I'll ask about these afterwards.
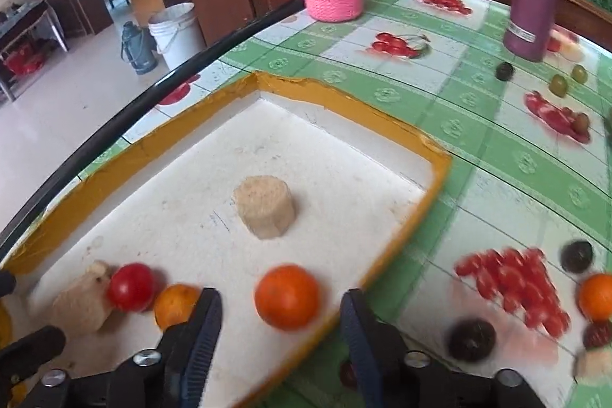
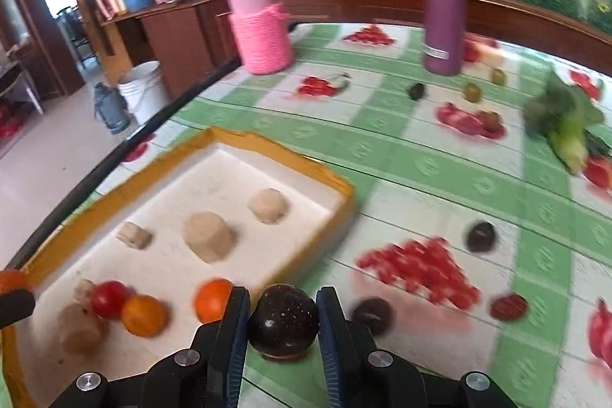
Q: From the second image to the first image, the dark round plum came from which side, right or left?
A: left
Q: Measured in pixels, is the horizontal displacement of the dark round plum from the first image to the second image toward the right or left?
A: left
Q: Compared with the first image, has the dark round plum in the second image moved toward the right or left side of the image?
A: left
